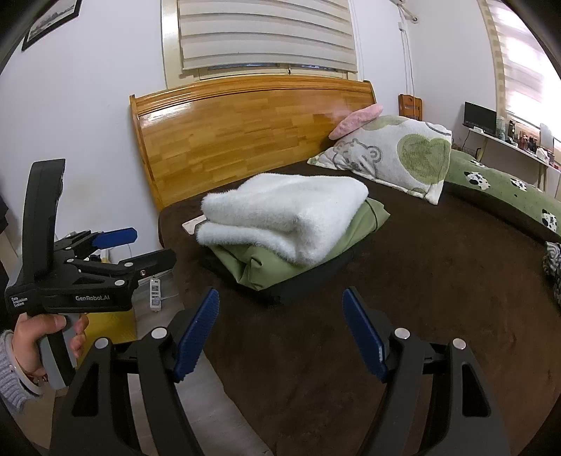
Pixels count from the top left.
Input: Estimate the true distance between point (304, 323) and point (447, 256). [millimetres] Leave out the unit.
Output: 402
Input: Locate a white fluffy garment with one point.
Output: (284, 214)
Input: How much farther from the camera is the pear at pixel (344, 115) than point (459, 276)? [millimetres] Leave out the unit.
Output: Not in this picture
